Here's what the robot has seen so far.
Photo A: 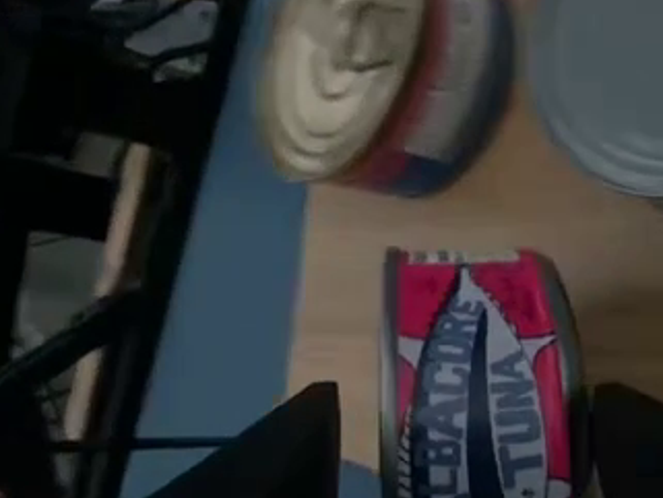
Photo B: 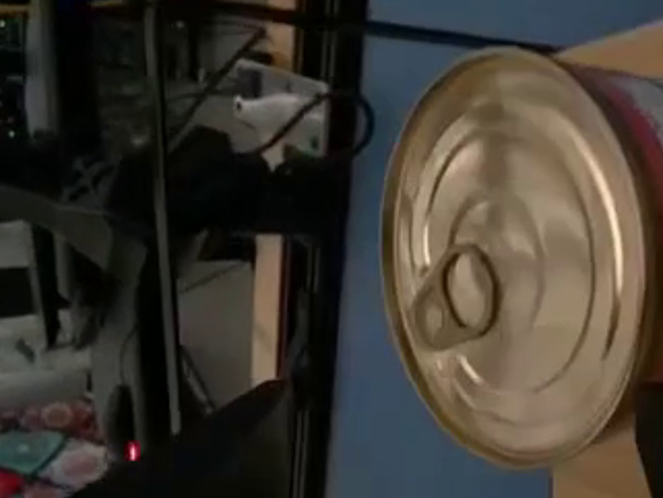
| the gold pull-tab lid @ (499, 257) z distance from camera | 14 centimeters. |
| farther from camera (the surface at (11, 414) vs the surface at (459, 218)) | The surface at (11, 414). |
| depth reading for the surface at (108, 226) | 42 centimeters. |
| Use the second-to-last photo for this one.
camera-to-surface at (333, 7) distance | 21 centimeters. |
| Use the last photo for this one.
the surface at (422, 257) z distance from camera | 17 centimeters. |
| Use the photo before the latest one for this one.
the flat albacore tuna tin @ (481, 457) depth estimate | 9 centimeters. |
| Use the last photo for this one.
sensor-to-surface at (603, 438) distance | 12 centimeters. |
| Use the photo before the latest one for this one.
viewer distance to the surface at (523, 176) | 19 centimeters. |
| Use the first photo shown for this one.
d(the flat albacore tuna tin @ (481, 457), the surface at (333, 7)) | 16 centimeters. |
